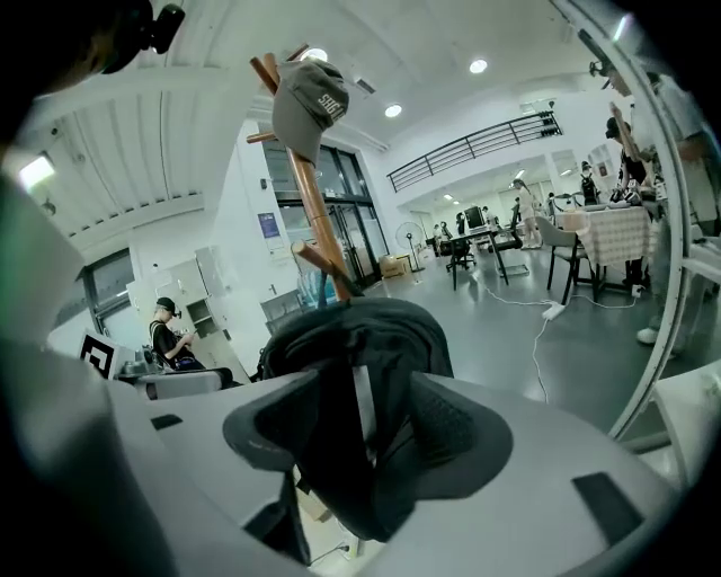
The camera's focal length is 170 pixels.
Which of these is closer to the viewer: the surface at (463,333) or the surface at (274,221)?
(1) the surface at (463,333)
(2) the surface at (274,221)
(1) the surface at (463,333)
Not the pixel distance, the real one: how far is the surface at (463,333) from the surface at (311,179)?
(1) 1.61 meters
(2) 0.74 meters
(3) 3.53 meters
(1) 1.61 meters
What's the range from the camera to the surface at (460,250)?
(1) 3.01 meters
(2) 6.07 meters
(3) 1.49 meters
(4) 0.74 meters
(1) 3.01 meters
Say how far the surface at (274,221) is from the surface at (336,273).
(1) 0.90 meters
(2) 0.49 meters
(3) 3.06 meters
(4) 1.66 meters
(3) 3.06 meters
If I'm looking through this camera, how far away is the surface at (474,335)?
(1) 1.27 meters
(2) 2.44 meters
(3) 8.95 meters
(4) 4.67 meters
(1) 1.27 meters
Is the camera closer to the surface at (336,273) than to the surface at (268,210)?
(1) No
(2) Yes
(2) Yes
